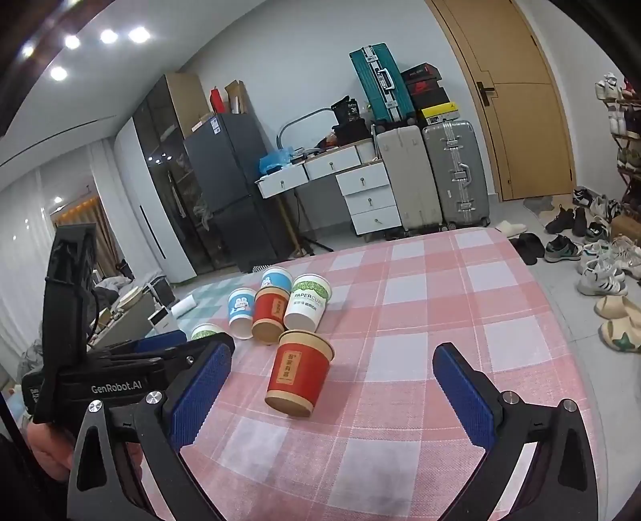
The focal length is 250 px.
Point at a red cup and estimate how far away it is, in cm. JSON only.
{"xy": [303, 357], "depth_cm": 26.5}
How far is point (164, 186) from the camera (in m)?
2.216
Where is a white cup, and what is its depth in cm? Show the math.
Position in the image: (310, 290)
Endpoints: (290, 298), (325, 308)
Size in the image = sqrt((325 - 290)^2 + (308 - 298)^2) = 36 px
True size ≈ 5.9 cm
Depth = focal length * true size / size in the image = 250 * 5.9 / 36 = 41.0 cm
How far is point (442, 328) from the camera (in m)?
0.301
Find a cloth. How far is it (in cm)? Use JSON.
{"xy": [383, 447], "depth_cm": 19.2}
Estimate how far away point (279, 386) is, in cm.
23.9
